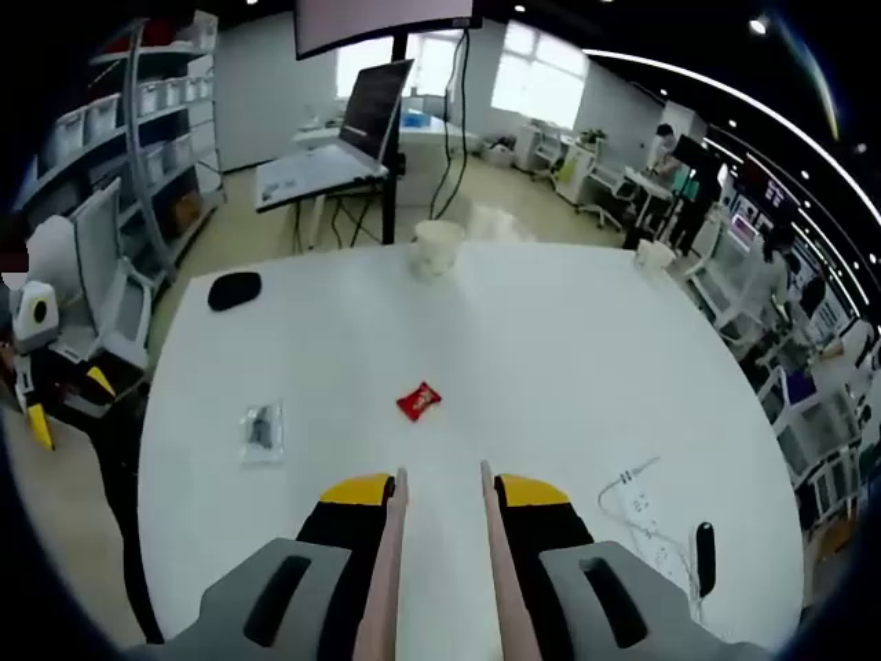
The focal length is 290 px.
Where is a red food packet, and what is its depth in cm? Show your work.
Location: (419, 401)
Endpoints: (403, 412), (433, 388)
Apparent span = √((433 - 403)² + (412 - 388)²) = 38 px
Actual span ≈ 4.2 cm
Depth = focal length · actual span / apparent span = 290 · 4.2 / 38 = 32.1 cm
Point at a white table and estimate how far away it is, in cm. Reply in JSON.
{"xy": [551, 358], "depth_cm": 38.9}
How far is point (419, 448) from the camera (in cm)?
28.3
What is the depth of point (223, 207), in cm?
214.6
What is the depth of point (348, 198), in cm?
234.5
